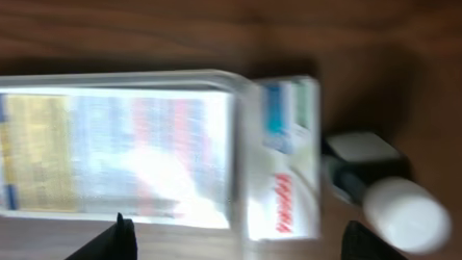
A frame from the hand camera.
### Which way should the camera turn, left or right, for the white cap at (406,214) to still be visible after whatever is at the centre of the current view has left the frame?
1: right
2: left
1

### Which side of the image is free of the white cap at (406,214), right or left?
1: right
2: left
2

